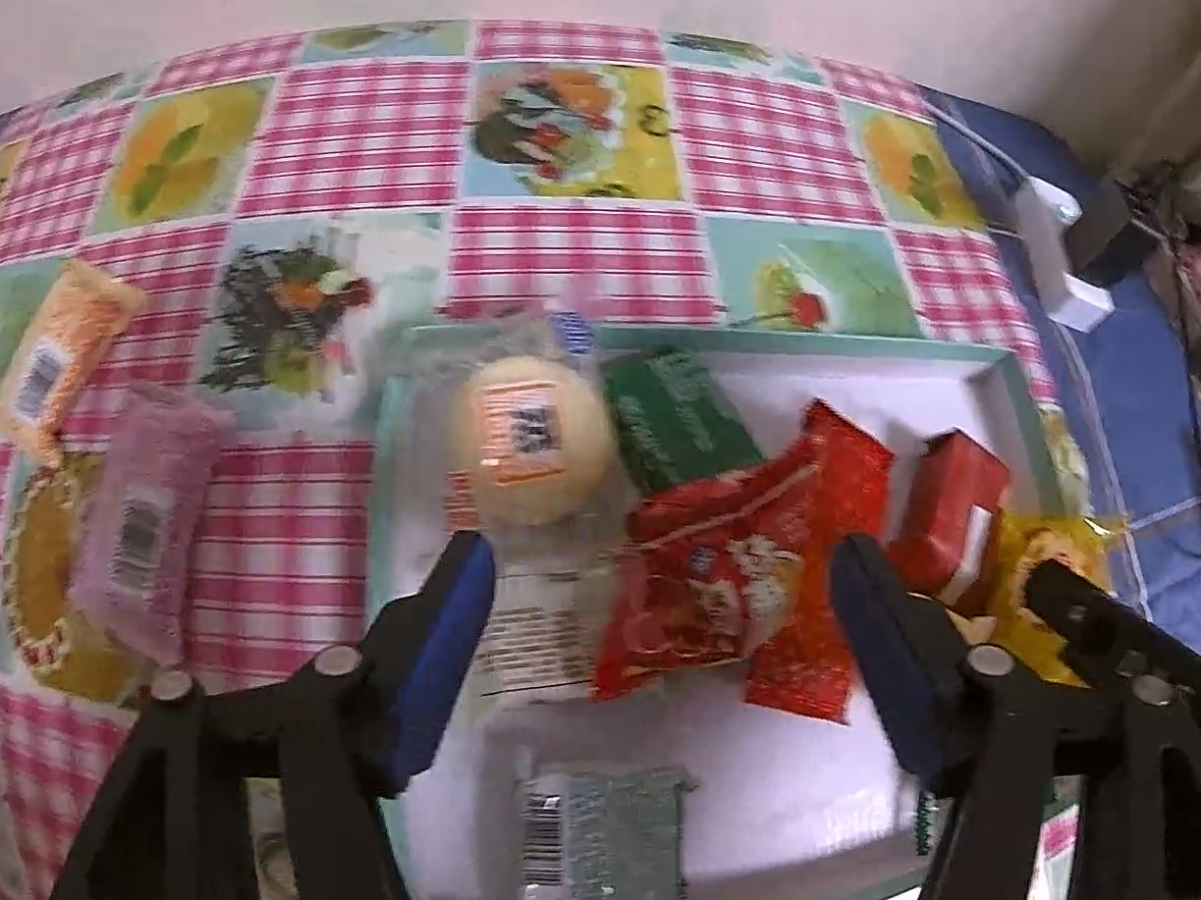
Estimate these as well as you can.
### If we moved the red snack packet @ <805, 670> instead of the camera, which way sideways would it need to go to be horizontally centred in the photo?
left

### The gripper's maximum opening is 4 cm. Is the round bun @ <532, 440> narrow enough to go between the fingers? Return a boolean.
false

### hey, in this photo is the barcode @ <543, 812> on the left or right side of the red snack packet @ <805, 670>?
left

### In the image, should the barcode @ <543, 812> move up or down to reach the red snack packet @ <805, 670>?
up

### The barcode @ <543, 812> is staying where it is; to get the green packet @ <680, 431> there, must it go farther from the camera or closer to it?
closer

